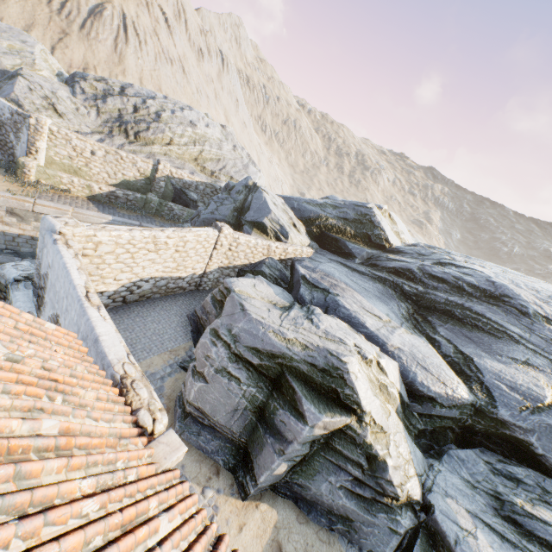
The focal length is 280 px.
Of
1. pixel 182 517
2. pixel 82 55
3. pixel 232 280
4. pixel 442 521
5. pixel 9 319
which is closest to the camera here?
pixel 182 517

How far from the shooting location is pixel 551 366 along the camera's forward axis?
33.1 feet

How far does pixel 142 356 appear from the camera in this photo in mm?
8453

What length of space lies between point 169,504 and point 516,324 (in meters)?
14.2

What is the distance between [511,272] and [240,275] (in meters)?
16.3

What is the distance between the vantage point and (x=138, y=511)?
240 centimetres

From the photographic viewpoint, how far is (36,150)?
46.6 ft

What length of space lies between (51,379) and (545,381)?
1351 centimetres

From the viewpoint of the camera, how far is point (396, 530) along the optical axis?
21.2ft

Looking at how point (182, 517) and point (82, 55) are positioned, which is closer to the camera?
point (182, 517)

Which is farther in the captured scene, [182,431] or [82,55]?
[82,55]

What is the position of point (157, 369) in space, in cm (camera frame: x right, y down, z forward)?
(-357, 281, 830)

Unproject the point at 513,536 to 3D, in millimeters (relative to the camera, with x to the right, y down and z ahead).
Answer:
(5505, 6025, 6395)

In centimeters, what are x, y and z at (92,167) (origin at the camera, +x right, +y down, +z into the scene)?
(-1053, -622, 1586)

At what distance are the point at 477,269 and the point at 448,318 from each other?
4425 millimetres

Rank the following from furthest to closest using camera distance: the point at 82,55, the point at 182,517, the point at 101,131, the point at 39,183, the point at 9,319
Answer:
the point at 82,55 → the point at 101,131 → the point at 39,183 → the point at 9,319 → the point at 182,517

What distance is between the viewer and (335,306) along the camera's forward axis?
11.1 m

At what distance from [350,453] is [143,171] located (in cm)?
1807

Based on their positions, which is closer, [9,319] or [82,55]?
[9,319]

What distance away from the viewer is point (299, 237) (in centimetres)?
1623

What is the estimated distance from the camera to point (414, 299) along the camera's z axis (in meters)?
13.7

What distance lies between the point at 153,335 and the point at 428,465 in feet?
30.9

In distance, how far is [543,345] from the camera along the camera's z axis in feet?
35.5
